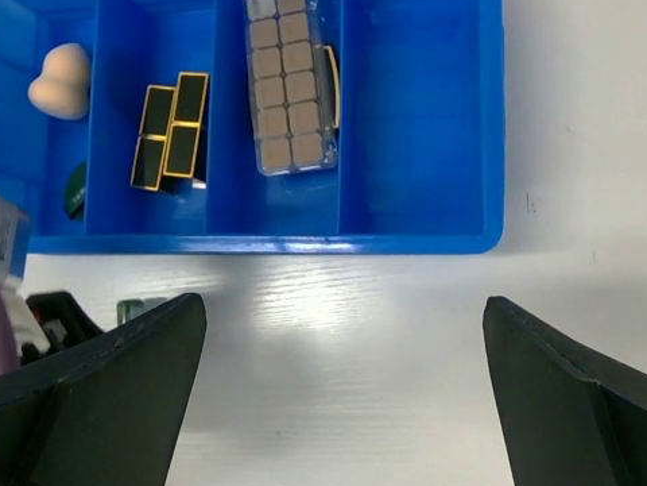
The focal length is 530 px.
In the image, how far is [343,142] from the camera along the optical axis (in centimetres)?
31.6

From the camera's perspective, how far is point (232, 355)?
14.95 inches

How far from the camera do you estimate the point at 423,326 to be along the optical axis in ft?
1.16

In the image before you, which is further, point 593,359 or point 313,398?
point 313,398

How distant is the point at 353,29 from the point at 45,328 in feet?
0.82

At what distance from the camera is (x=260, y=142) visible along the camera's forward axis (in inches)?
13.85

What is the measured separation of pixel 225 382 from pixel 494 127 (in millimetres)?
248

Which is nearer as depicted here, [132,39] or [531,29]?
[531,29]

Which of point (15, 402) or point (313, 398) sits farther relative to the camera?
point (313, 398)

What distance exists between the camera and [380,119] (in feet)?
1.21

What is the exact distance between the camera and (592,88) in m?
0.34

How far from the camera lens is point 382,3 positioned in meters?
0.37

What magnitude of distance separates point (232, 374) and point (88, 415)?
0.29m

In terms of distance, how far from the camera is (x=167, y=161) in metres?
0.37

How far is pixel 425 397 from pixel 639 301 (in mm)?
152

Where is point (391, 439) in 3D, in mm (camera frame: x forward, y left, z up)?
(351, -46, -131)

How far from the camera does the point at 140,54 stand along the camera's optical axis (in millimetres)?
398

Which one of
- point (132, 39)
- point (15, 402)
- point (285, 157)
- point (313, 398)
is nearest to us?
point (15, 402)

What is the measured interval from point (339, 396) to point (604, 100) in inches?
10.56

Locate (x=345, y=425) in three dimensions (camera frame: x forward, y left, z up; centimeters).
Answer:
(35.9, -1.5, -12.4)

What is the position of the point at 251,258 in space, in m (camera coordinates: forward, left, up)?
(0.383, 0.051, -0.011)

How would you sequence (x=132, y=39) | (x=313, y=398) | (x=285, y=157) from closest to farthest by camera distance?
(x=285, y=157), (x=313, y=398), (x=132, y=39)

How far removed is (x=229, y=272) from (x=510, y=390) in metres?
0.29
